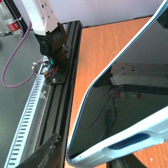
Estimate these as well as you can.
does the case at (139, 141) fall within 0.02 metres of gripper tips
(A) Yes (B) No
(B)

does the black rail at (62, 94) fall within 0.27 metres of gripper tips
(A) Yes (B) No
(B)

